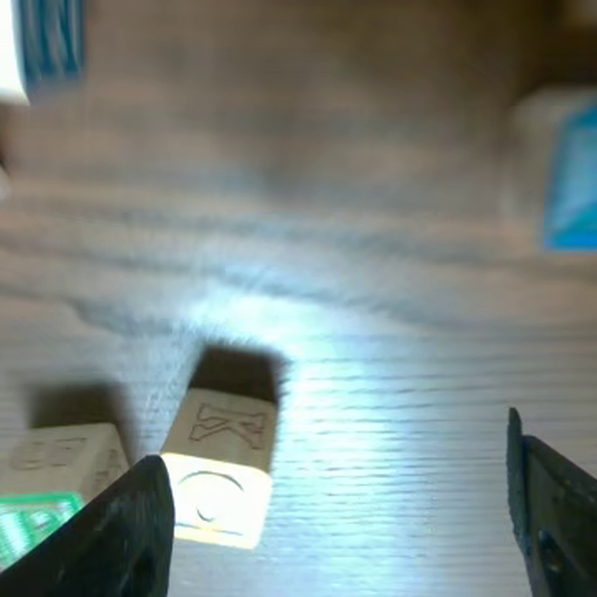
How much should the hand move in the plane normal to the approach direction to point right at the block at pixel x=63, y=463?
left by 78 mm, down by 39 mm
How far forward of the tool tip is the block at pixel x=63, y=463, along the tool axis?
about 51 mm
